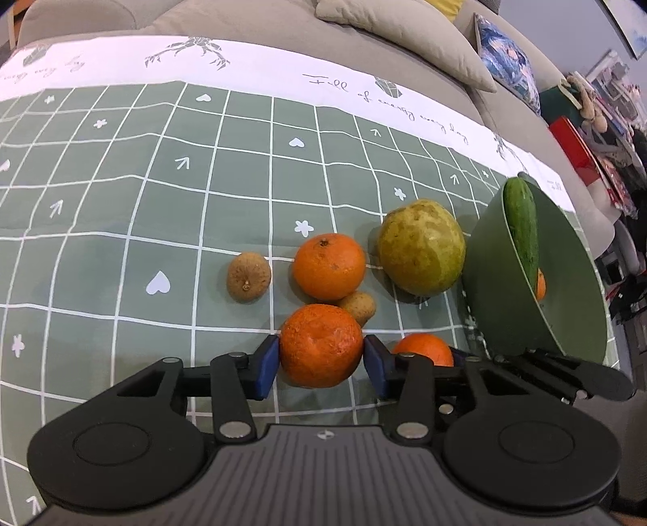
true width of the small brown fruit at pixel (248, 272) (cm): 2.6
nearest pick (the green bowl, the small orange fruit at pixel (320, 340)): small orange fruit
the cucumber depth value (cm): 20.6
